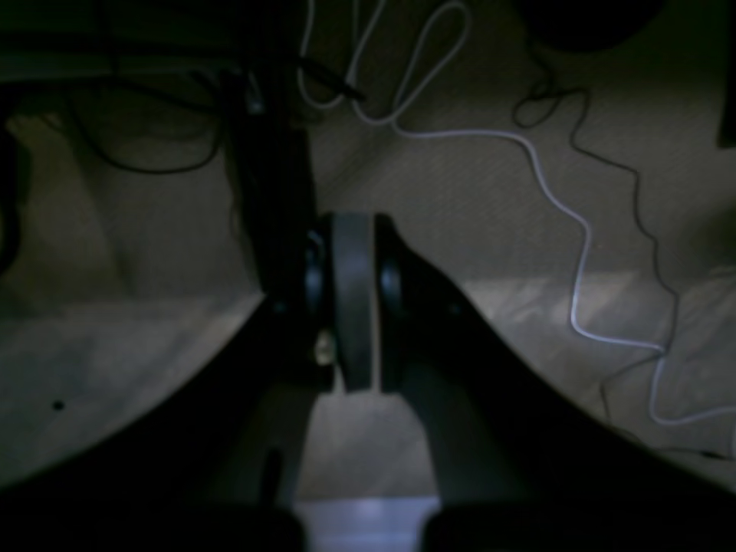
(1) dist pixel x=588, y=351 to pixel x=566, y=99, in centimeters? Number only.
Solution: 50.8
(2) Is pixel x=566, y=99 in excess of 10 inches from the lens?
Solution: Yep
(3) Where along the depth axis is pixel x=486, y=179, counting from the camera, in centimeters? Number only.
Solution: 69.6
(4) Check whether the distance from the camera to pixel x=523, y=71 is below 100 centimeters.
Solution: Yep
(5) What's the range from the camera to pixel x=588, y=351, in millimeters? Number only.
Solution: 869
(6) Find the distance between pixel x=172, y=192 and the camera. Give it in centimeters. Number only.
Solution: 69.3
